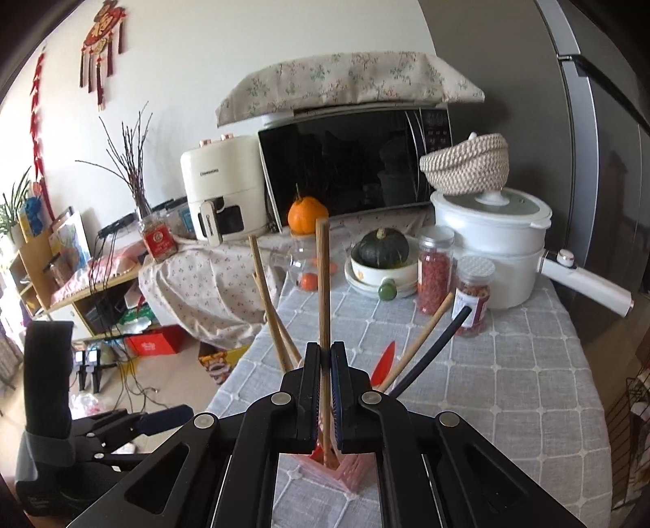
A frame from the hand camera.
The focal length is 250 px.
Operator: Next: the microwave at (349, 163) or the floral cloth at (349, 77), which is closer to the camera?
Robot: the floral cloth
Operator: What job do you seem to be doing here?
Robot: Moving a long-handled utensil
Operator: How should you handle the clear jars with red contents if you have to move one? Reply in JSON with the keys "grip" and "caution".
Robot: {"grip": "hold around the body, not by the lid", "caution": "keep it upright and avoid squeezing hard or knocking it"}
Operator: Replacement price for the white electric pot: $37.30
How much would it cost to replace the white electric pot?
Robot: Replacing the white electric pot would cost $37.30.
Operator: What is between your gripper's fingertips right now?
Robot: A thin wooden stick
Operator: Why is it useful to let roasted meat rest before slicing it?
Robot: Resting helps the meat keep more of its juices when it is cut.
